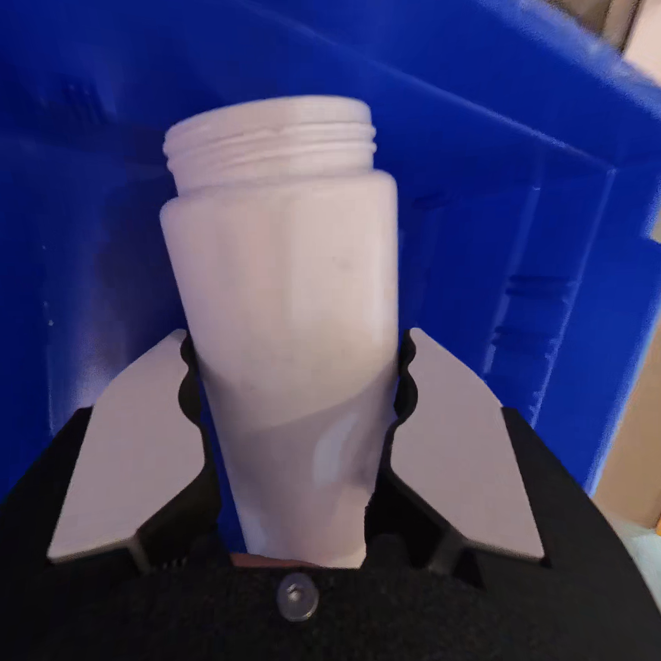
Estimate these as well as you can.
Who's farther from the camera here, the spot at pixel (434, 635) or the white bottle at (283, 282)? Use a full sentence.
Measured from the camera, the farther of the spot at pixel (434, 635) and the white bottle at (283, 282) is the white bottle at (283, 282).
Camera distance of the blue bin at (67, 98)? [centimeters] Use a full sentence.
The photo places the blue bin at (67, 98) at a depth of 11.3 centimetres.
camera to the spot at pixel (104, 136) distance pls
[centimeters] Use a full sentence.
The depth at the spot at pixel (104, 136) is 12.9 centimetres.
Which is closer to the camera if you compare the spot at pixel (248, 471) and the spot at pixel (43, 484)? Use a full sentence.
The nearer to the camera, of the spot at pixel (248, 471) and the spot at pixel (43, 484), is the spot at pixel (43, 484).
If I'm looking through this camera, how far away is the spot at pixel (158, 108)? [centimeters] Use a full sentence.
The spot at pixel (158, 108) is at a depth of 12.0 centimetres.
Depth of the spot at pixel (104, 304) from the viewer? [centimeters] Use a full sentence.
Measured from the camera, the spot at pixel (104, 304) is 13.8 centimetres away.
